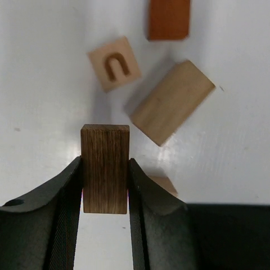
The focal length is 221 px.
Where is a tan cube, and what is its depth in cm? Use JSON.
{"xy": [114, 63], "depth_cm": 15.3}
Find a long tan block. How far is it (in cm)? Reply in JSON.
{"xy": [171, 101], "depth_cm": 15.8}
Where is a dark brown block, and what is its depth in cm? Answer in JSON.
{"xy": [105, 148], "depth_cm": 13.4}
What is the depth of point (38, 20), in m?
0.174
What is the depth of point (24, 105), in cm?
18.8
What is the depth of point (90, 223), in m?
0.211
